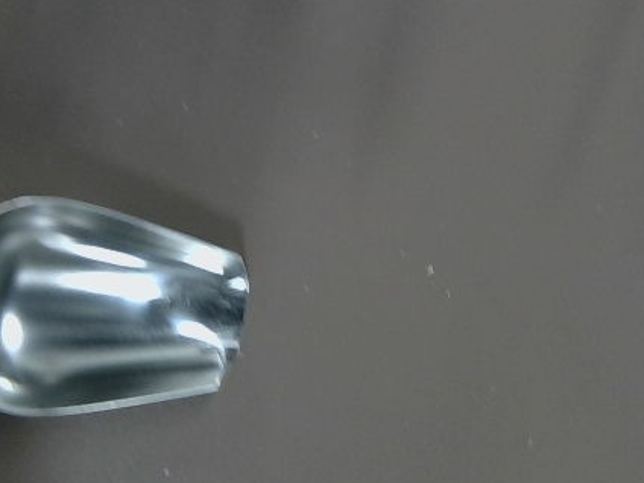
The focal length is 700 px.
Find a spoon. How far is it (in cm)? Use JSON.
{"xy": [66, 307], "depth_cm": 33.3}
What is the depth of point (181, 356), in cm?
35.3
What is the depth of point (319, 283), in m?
0.377
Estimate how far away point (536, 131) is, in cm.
40.0
